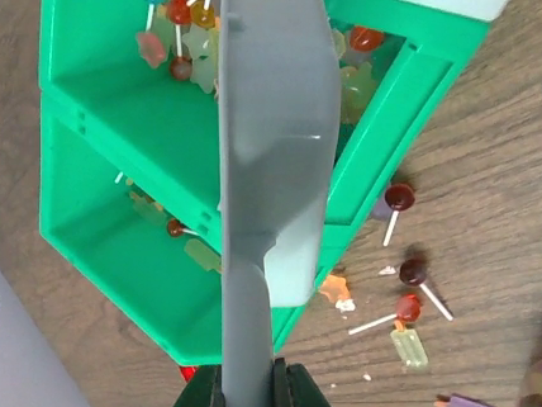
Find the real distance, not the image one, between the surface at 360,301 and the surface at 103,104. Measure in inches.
roughly 7.5 inches
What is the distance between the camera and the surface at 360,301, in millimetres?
roughly 310 millimetres
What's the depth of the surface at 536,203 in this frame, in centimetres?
roughly 22.8 centimetres
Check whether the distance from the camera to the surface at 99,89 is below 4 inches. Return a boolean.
false
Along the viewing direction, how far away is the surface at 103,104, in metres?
roughly 0.256 metres
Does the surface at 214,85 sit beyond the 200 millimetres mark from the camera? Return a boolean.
true
